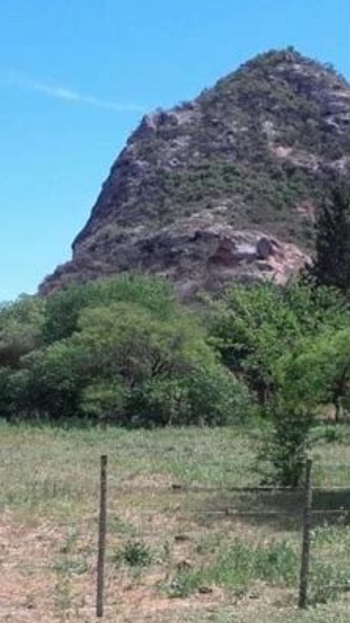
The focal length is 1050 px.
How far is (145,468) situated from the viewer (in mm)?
25464

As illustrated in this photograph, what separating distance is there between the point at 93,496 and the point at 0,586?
791cm

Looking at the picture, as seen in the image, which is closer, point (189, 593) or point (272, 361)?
point (189, 593)

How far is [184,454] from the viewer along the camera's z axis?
99.1 ft

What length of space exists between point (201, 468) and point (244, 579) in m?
14.1

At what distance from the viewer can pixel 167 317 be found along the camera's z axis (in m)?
56.4

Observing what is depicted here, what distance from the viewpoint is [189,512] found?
17428mm

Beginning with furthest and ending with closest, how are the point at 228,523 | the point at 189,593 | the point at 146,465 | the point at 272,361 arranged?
the point at 146,465, the point at 272,361, the point at 228,523, the point at 189,593

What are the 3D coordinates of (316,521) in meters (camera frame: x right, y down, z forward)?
(2.15, 3.21, 15.84)

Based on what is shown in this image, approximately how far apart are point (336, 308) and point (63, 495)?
34603 millimetres

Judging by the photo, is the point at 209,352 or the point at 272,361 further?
the point at 209,352

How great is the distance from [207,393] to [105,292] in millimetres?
12586

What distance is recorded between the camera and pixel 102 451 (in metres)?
30.8

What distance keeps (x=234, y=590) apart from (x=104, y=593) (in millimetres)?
1333

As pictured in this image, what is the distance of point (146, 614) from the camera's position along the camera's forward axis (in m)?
9.68

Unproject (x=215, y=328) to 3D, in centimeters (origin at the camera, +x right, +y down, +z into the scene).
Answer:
(229, 98, 5883)

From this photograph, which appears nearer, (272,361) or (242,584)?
(242,584)

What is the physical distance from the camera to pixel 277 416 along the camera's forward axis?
1974 centimetres

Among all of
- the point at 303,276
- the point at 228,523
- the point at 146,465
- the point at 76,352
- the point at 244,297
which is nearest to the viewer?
the point at 228,523

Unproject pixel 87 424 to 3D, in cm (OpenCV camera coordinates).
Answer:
(-404, 521, 4830)

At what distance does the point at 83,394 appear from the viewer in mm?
51074

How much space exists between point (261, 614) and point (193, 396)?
40038mm

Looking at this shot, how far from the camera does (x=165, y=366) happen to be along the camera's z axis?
170 ft
